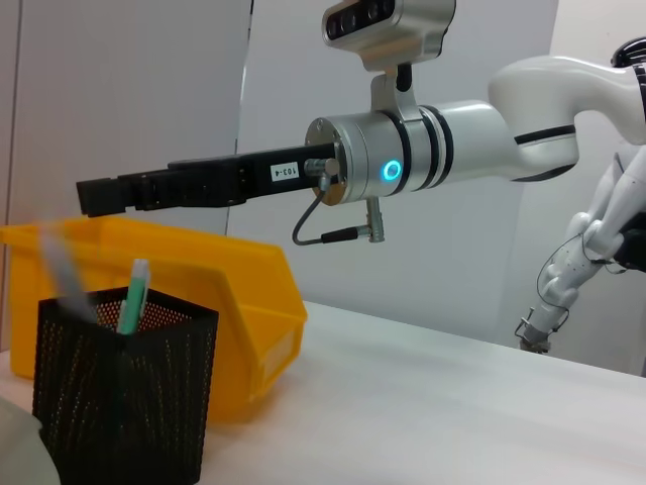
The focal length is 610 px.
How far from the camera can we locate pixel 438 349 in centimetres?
71.8

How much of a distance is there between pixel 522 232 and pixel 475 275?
1608mm

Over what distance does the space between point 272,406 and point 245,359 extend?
0.292 feet

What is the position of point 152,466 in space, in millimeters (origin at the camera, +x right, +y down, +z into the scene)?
(-91, 123, 345)

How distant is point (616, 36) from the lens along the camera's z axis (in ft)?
6.806

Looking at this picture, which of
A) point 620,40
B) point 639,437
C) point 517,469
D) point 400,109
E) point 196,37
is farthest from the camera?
point 620,40

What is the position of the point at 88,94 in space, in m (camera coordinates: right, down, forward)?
(-0.214, -0.141, 0.582)

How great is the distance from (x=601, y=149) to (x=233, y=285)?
2.004m

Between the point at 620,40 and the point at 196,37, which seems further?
the point at 620,40

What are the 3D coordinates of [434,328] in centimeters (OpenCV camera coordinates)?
(16.0, 11.3, 83.1)

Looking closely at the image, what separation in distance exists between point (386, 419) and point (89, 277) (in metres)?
0.261

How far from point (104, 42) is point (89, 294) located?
0.318 m

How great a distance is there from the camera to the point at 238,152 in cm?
87.8

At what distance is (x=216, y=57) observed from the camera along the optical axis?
78.8 centimetres

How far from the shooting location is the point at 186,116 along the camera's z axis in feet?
2.448

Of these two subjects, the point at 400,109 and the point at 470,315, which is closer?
the point at 400,109

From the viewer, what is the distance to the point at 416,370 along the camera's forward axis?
2.092ft

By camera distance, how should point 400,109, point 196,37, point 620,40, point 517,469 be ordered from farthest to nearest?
point 620,40
point 196,37
point 517,469
point 400,109

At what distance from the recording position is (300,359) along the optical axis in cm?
62.3

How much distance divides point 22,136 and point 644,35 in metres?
2.126

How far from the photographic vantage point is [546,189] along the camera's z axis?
7.455 feet

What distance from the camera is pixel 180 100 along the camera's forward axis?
728 millimetres
